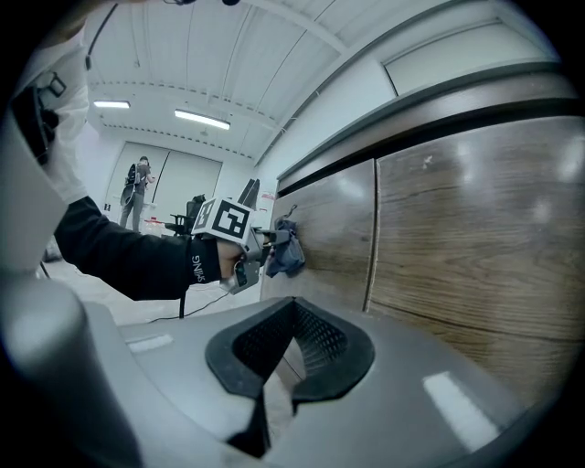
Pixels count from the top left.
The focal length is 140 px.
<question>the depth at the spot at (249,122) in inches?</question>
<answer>Roughly 91.3 inches.</answer>
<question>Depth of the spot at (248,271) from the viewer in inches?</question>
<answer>Roughly 9.2 inches.</answer>
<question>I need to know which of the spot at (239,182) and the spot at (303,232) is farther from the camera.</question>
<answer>The spot at (239,182).</answer>
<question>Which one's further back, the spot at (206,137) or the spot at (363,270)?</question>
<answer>The spot at (206,137).</answer>
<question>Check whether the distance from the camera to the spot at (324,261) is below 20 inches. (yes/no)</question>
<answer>Yes.</answer>
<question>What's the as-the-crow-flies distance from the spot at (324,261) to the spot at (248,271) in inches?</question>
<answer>Roughly 5.4 inches.</answer>
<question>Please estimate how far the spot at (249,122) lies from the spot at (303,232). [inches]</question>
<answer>Roughly 124.2 inches.</answer>
